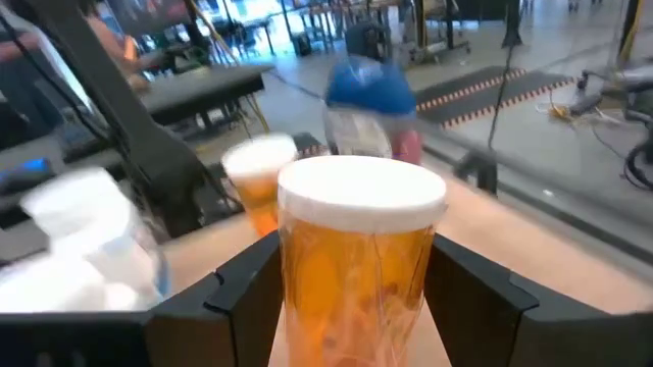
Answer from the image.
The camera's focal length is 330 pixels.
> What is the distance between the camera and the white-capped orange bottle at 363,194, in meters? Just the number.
0.085
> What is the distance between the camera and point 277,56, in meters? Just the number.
4.958
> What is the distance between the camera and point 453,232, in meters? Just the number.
0.205
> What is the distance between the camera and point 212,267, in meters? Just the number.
0.225
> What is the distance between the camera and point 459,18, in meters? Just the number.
4.394
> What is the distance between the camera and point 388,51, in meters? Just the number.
4.736
